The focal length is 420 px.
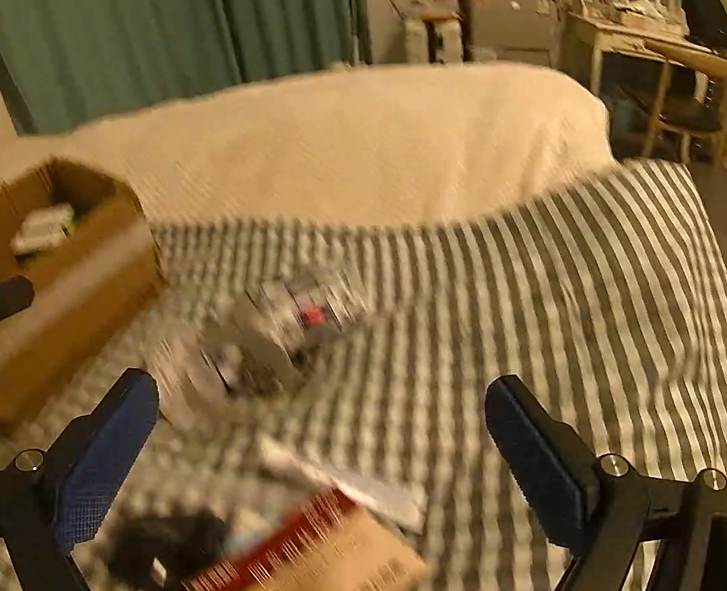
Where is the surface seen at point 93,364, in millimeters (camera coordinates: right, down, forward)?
(-283, 80, 370)

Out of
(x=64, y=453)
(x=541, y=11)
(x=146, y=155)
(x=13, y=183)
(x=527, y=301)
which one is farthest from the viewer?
(x=541, y=11)

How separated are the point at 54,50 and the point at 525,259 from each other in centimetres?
150.9

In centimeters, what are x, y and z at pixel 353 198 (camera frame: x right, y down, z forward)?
(-1.2, -11.9, 49.9)

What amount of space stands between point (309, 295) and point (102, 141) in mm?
611

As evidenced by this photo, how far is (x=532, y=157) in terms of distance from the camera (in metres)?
0.514

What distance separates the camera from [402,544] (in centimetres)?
18.2

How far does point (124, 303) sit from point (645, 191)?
54.2cm

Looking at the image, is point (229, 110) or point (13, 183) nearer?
point (13, 183)

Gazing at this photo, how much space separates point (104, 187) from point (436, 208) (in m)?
0.384

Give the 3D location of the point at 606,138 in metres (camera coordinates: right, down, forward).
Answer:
(0.410, -0.245, 0.567)

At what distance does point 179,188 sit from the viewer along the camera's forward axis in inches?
21.19

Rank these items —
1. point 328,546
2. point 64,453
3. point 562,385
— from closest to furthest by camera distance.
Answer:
point 64,453
point 328,546
point 562,385

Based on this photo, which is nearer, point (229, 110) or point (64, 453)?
point (64, 453)

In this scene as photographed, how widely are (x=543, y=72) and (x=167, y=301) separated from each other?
0.719 meters

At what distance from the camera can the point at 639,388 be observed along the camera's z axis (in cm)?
23.1

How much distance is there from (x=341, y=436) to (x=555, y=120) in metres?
0.552

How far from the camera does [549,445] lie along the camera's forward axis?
0.080 m

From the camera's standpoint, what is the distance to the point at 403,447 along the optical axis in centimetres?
28.0

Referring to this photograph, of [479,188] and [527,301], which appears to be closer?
[527,301]

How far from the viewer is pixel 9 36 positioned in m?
0.700

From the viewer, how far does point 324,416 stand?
0.296 metres

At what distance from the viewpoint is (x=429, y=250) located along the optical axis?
0.438 metres
